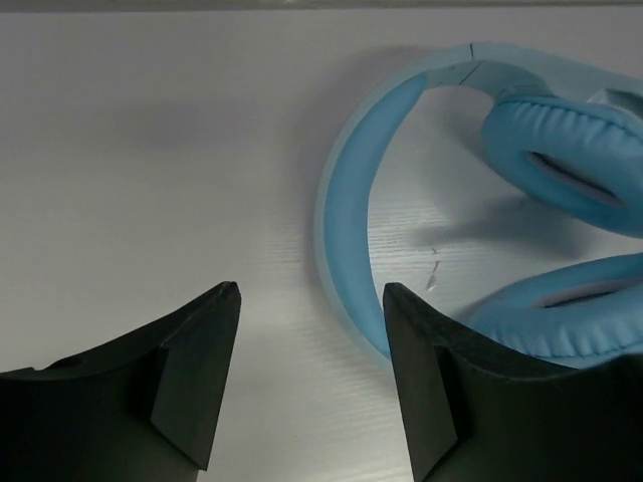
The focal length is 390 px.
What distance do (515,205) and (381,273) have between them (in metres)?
0.103

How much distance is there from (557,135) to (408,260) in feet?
0.345

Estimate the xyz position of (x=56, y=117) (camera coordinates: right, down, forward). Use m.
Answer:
(-0.162, -0.078, 0.235)

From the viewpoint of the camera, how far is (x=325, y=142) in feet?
0.822

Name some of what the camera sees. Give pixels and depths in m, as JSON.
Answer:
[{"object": "headband", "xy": [346, 201], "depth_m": 0.196}]

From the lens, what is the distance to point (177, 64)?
24.8 centimetres

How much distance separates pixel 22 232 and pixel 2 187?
0.030 meters

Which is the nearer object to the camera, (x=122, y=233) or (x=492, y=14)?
(x=122, y=233)

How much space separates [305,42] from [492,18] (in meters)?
0.136

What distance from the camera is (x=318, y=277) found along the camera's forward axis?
23.8 centimetres

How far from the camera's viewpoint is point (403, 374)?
0.114 metres

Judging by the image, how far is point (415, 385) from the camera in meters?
0.098

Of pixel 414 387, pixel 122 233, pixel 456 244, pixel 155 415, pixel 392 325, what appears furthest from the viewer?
pixel 456 244

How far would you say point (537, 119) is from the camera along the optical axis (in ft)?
0.592

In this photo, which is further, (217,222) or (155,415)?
(217,222)

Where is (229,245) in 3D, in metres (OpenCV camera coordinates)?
(-0.057, -0.001, 0.235)

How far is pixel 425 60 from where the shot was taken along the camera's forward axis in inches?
7.56

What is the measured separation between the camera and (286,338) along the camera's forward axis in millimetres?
231
